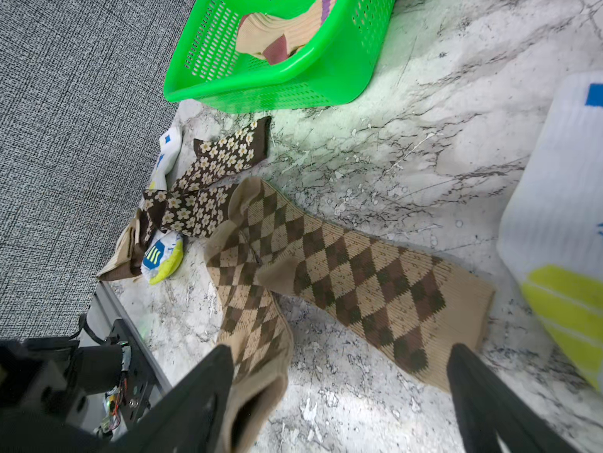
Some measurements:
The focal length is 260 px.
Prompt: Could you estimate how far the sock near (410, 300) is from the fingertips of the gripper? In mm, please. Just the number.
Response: 116

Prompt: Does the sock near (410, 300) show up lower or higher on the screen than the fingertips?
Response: higher

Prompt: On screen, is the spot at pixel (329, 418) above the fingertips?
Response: no

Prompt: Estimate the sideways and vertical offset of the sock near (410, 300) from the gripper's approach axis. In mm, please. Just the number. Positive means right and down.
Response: (52, 55)

